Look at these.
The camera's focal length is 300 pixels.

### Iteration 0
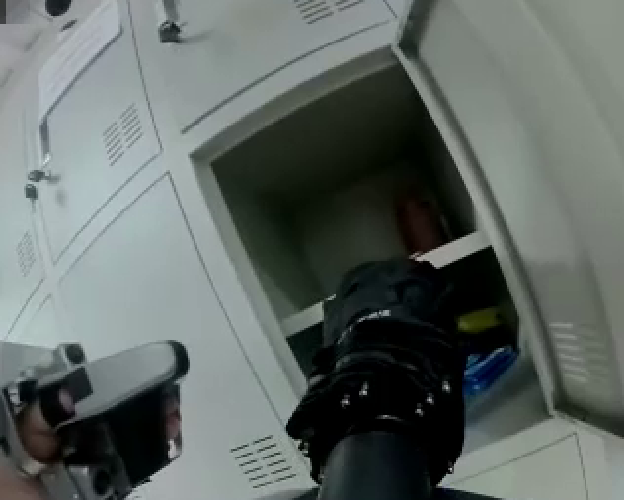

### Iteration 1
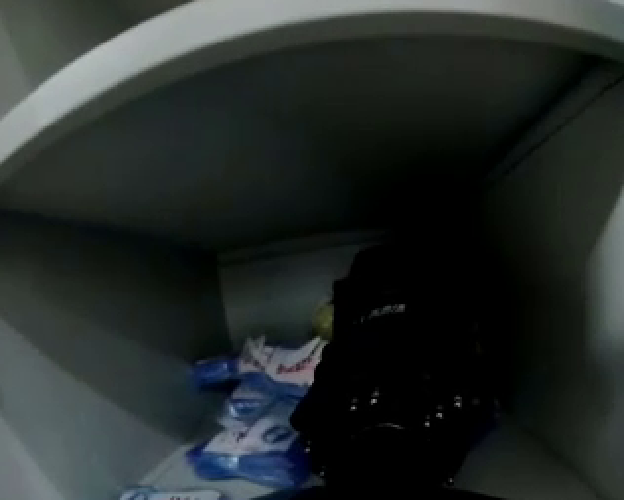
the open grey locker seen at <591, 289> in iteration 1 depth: 10.5 cm
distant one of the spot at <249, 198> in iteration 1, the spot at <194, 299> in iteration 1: the spot at <194, 299> in iteration 1
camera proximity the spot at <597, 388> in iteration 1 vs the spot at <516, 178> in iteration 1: the spot at <597, 388> in iteration 1
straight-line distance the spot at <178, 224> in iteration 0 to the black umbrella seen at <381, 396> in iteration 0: 32.1 cm
